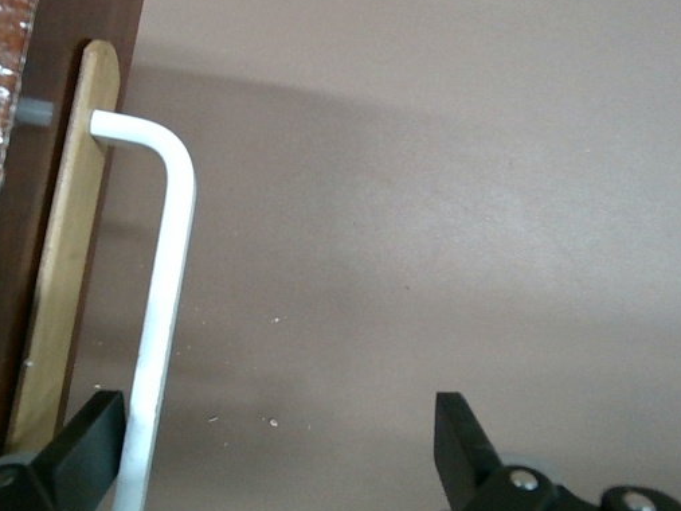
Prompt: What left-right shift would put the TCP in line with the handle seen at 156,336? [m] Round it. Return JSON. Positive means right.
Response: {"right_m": -0.03}

